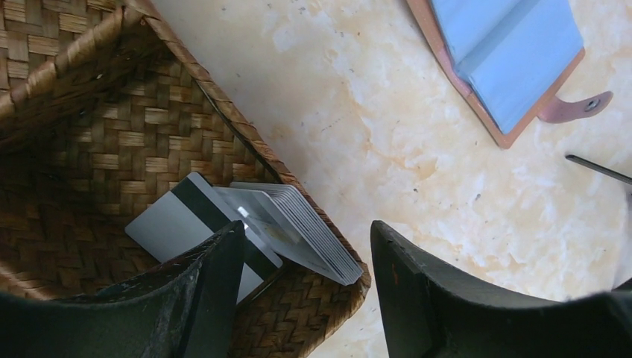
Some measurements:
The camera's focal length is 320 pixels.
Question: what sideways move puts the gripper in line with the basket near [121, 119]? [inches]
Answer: 4.0 in to the left, more or less.

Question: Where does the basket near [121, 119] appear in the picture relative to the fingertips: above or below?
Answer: In the picture, the basket near [121, 119] is above the fingertips.

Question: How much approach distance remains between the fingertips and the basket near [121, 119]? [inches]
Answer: Something like 2.3 in.

